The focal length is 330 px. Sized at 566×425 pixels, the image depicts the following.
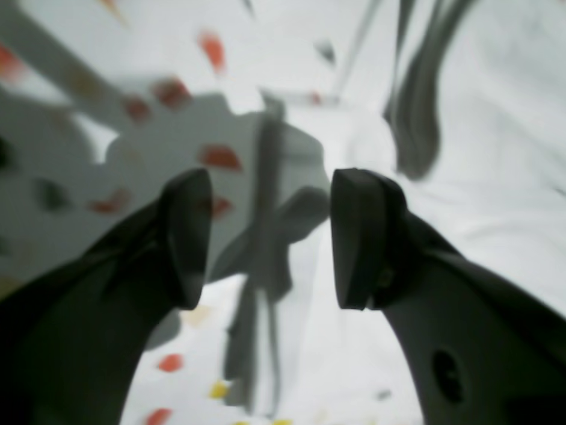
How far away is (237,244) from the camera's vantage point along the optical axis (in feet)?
0.43

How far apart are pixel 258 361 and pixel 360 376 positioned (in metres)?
0.06

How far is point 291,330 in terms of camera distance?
0.15 meters

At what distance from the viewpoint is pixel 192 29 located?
109mm

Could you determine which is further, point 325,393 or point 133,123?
point 325,393

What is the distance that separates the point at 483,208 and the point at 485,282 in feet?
0.46

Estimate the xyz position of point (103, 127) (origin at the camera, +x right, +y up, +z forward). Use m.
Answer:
(-0.058, 0.027, 0.104)

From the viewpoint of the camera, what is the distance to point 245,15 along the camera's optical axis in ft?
0.38

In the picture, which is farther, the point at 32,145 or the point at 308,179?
the point at 308,179

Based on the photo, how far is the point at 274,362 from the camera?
0.15 m

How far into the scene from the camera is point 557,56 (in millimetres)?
183

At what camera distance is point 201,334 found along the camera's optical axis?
0.13 metres

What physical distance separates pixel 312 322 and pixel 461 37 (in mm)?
152

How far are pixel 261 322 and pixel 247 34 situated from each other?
115 millimetres

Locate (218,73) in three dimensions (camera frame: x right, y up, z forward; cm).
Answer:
(-2.3, 4.9, 11.5)

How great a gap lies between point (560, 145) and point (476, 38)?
0.10 metres

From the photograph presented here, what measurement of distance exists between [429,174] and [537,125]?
0.08 m

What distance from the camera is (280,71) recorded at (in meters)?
0.12

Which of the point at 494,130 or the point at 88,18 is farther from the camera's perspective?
the point at 494,130

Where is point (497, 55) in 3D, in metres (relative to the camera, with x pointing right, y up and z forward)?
(0.108, 0.079, 0.165)

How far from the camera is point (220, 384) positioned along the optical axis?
0.458 ft
